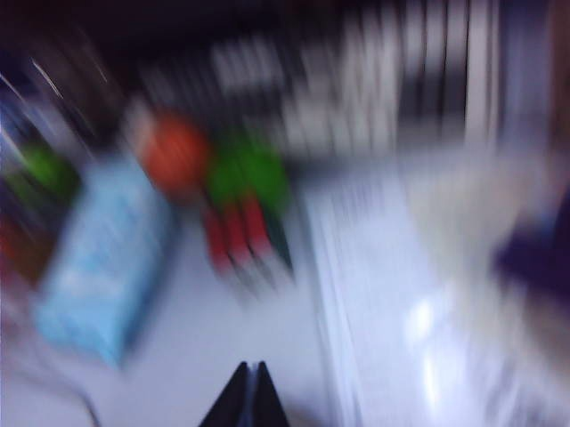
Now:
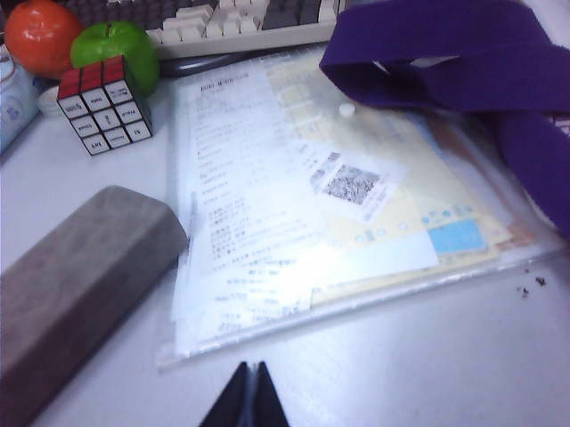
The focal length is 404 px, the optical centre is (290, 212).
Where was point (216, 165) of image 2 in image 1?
[368, 347]
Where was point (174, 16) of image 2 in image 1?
[296, 111]
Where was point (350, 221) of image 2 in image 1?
out of view
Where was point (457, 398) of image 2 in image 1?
out of view
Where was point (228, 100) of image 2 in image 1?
[366, 237]
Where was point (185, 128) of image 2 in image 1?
[325, 273]
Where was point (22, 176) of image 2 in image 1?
[179, 311]
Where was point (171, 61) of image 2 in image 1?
[297, 165]
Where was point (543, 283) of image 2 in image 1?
out of view
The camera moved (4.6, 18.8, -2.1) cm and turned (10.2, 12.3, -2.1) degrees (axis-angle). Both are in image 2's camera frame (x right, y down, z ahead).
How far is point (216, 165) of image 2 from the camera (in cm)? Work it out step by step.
In image 1: (368, 347)
Lens distortion: small
With the camera's turn undone = (368, 347) rotated by (-10.2, -12.3, 2.1) degrees = (276, 431)
Disparity in y = 431 - 165 = 266 px
Pixels from centre = 431 - 212 = 219 px
Depth = (focal length * move down - pixels from centre * move ahead) / disparity = (404 * 18.8 - 219 * (-2.1)) / 266 = (7595.2 - (-459.9)) / 266 = 8055.1 / 266 = 30.3 cm
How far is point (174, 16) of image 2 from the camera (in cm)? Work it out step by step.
In image 1: (296, 111)
Lens distortion: small
With the camera's turn undone = (296, 111) rotated by (-10.2, -12.3, 2.1) degrees = (211, 183)
Disparity in y = 183 - 16 = 167 px
Pixels from centre = 183 - 212 = -29 px
Depth = (focal length * move down - pixels from centre * move ahead) / disparity = (404 * 18.8 - (-29) * (-2.1)) / 167 = (7595.2 - 60.9) / 167 = 7534.3 / 167 = 45.1 cm
